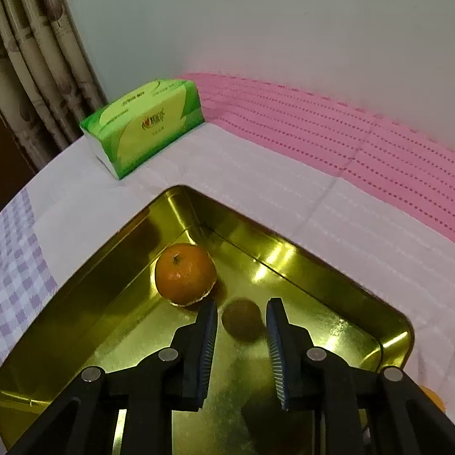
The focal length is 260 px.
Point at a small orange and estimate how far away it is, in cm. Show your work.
Pixel: (185, 273)
Endpoints: (168, 300), (201, 247)
Size in pixels = √((201 − 168)² + (300 − 247)²) = 62 px
Physical size ≈ 4.0 cm
Depth = focal length × physical size ÷ size in pixels = 260 × 4.0 ÷ 62 = 16.8 cm
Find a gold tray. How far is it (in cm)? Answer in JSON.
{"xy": [246, 449], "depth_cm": 12.0}
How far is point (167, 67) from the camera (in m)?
0.484
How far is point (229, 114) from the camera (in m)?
0.320
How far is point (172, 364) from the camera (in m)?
0.071
